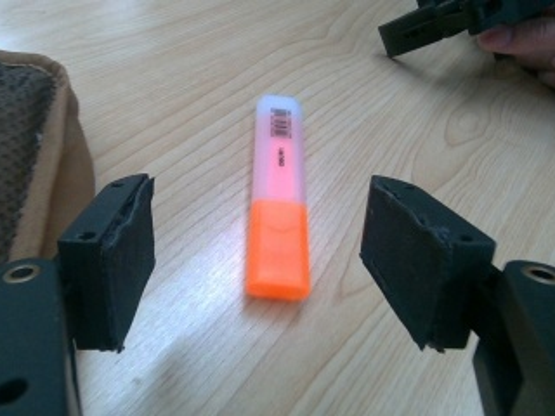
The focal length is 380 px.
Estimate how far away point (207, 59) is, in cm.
25.4
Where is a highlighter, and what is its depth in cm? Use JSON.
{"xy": [278, 255], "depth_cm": 14.6}
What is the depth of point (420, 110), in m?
0.239
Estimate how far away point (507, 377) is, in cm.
6.5
